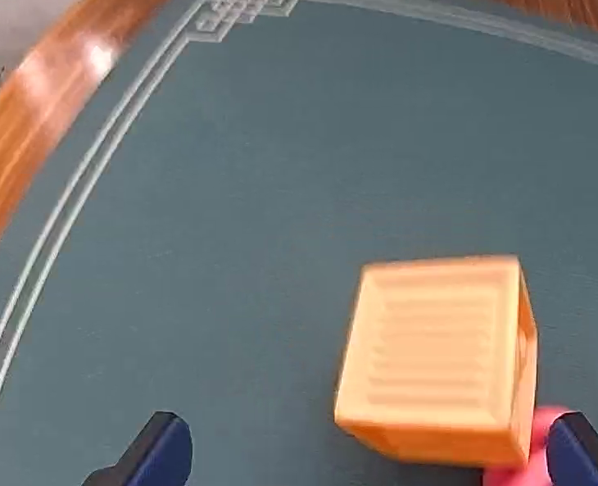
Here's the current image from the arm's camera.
the spot at (161, 90) or the spot at (0, 433) farther away = the spot at (161, 90)
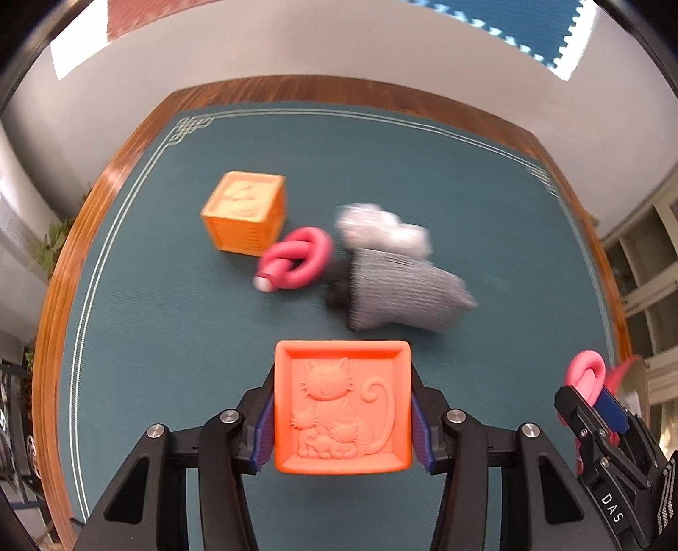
the spot at (258, 441) or the spot at (454, 155) farther away = the spot at (454, 155)
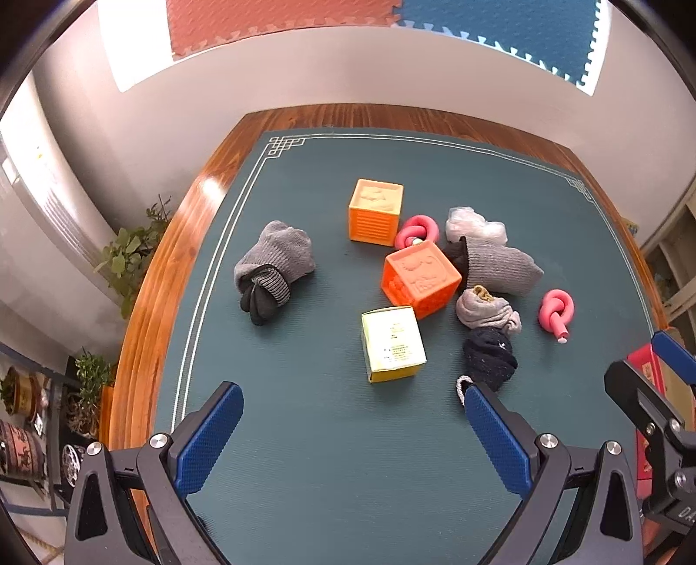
the spot at (317, 99) or the spot at (394, 328) farther away = the spot at (317, 99)
